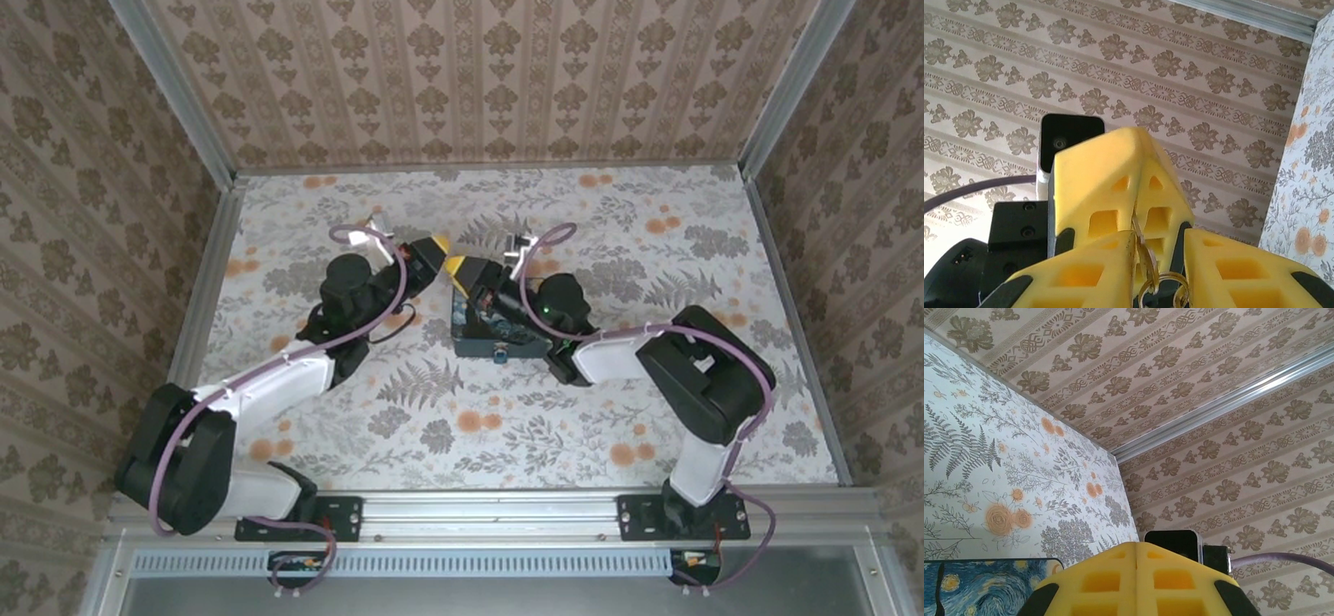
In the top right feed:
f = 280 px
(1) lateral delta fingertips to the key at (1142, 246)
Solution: left: 0.6 centimeters
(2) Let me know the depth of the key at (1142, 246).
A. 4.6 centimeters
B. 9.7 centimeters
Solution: B
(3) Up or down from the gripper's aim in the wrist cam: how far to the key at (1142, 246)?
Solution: down: 0.4 centimeters
